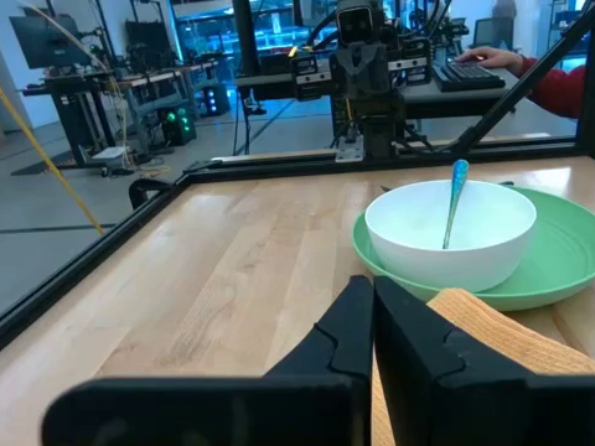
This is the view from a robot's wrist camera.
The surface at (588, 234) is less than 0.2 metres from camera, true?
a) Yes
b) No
b
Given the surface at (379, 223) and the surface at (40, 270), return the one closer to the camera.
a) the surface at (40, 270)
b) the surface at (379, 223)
b
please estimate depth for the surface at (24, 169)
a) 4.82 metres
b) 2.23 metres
a
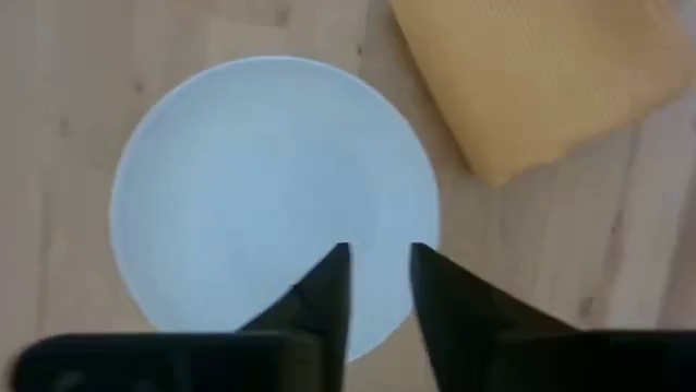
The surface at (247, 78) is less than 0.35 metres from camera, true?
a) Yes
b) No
a
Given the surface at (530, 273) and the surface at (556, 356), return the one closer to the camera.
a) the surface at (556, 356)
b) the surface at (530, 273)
a
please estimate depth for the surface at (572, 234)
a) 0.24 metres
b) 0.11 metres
a
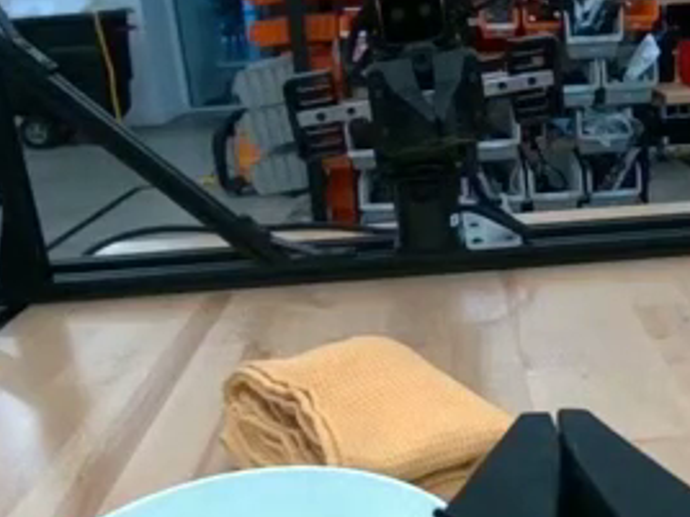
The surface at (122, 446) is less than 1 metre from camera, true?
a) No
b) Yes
b
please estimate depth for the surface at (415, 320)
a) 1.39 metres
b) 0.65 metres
b
